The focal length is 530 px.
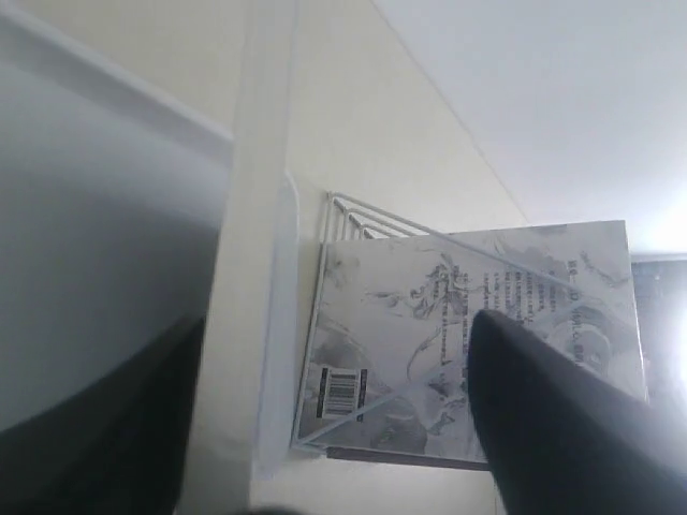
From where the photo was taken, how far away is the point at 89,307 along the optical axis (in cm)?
22.5

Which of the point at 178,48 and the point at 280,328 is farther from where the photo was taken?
the point at 280,328

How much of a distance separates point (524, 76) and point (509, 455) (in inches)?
29.32

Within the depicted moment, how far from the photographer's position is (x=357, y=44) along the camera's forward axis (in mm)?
531

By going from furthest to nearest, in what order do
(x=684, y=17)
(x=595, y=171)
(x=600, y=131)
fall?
(x=595, y=171), (x=600, y=131), (x=684, y=17)

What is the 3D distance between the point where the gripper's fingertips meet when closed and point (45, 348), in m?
0.14

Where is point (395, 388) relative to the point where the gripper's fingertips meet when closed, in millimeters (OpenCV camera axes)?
(34, 69, 225)

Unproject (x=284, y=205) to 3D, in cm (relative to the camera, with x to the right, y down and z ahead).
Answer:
(-3.9, -1.9, 36.0)

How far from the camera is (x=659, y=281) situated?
2.49 metres

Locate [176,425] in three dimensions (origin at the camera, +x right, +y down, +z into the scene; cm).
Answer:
(-3.0, 3.4, 9.6)

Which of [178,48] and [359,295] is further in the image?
[359,295]

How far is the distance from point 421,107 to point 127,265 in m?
0.54

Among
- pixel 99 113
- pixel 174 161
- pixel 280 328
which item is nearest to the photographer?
pixel 99 113

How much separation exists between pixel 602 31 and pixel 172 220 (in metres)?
0.60

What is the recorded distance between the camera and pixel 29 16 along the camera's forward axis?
0.21m

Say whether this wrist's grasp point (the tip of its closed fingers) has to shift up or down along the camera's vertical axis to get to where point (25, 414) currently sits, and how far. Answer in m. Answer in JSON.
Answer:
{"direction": "down", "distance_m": 0.035}

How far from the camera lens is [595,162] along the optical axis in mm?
1126

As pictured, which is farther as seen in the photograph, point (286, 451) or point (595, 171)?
point (595, 171)

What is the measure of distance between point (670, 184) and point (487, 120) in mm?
667

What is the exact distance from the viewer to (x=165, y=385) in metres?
0.09

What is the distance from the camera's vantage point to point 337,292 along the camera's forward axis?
39.6 cm

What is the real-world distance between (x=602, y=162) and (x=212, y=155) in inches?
40.93

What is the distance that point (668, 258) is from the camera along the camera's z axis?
7.836 ft

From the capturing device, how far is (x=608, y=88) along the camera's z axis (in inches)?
31.34

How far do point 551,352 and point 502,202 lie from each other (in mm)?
1159

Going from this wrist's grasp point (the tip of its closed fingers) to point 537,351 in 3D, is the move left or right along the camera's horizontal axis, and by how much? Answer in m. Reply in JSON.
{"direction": "right", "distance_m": 0.034}

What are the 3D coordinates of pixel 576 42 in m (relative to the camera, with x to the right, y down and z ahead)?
(0.295, -0.240, 0.669)
